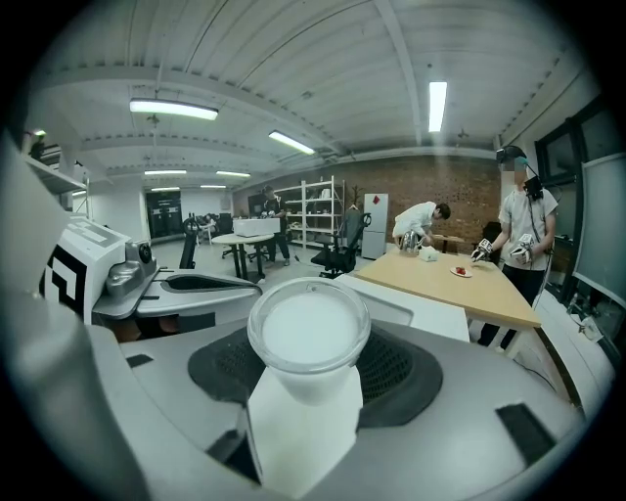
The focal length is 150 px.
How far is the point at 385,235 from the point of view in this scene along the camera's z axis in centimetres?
300.9

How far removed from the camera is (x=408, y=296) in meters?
0.56

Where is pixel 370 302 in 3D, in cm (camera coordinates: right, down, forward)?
(20.9, 20.7, 50.2)

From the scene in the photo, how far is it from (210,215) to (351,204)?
5147 millimetres

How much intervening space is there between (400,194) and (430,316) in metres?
3.47

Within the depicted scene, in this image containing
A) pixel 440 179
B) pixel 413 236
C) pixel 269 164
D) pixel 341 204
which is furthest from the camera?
pixel 269 164

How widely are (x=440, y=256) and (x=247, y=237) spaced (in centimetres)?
238.4

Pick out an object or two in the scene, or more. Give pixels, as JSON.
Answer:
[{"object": "cup", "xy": [308, 338]}]

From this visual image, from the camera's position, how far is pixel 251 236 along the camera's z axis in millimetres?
2146

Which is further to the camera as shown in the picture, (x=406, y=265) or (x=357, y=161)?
(x=357, y=161)

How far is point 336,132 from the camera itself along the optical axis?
8.868ft

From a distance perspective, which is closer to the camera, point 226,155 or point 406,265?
point 406,265

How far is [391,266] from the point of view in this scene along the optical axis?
2.981 ft

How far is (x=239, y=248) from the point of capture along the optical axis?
2.03 meters

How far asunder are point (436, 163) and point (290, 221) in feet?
14.49

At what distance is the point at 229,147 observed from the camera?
2.96 m

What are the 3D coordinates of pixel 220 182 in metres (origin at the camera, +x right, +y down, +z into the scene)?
(-4.039, -2.793, 5.518)

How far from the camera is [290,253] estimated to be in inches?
152.80
